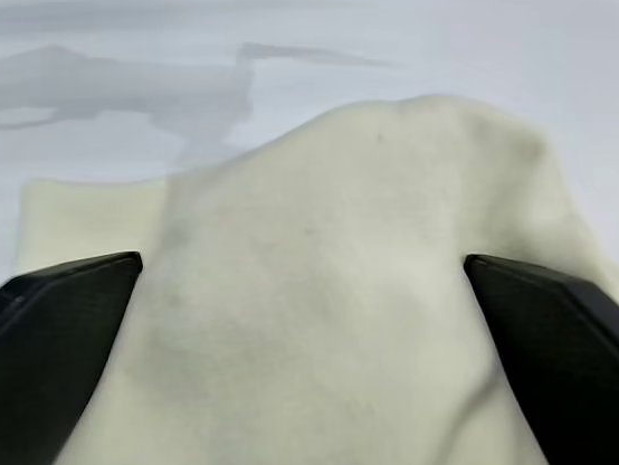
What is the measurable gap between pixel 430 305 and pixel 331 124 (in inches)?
2.33

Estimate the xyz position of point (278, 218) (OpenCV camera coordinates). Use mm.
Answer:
(-8, -3, 85)

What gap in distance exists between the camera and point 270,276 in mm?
78

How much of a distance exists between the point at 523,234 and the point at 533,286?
32 mm

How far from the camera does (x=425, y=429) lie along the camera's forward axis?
2.59 inches

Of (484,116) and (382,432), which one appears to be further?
(484,116)

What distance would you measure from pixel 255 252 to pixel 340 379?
3.4 cm

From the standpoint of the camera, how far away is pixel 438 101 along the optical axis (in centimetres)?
11.6

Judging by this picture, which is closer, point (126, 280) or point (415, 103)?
point (126, 280)

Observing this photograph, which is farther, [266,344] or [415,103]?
[415,103]

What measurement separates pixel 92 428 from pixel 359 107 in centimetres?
10.8

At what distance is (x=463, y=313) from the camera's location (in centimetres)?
8.0

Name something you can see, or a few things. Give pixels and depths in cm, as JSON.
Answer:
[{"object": "cloth", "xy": [341, 290], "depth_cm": 7.5}]

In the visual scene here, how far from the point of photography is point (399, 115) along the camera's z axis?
109 mm

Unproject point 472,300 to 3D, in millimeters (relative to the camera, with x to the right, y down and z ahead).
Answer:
(40, 17, 83)

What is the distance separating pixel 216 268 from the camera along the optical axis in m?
0.079

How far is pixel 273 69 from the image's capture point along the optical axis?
0.202 metres

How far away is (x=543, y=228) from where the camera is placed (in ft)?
0.316
